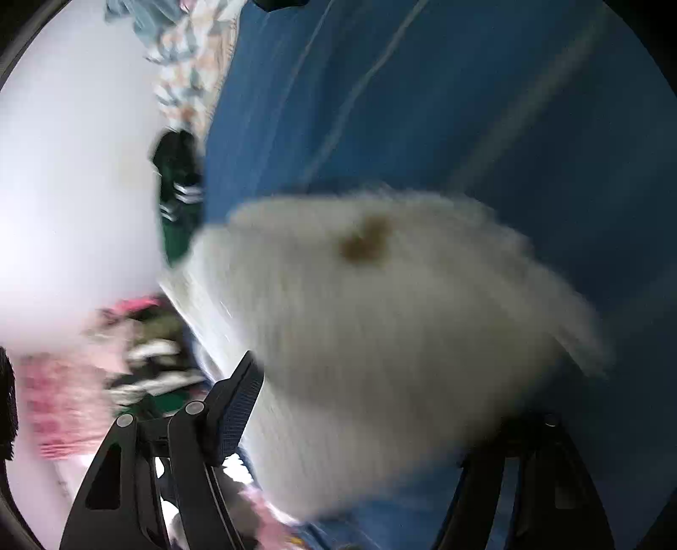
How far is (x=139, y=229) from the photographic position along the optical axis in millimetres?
1070

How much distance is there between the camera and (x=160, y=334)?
1.756m

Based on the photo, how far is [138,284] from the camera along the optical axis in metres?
1.377

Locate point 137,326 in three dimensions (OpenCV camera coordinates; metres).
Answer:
(-1.621, 0.327, 1.634)

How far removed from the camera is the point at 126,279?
127.6 cm

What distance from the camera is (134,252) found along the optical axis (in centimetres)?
116.4

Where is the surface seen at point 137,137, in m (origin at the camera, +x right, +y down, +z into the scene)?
(-0.807, -0.603, 0.681)

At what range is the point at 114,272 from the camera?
1.164 meters

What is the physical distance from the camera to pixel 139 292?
143.9 cm

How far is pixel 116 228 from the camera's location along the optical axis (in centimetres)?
96.1

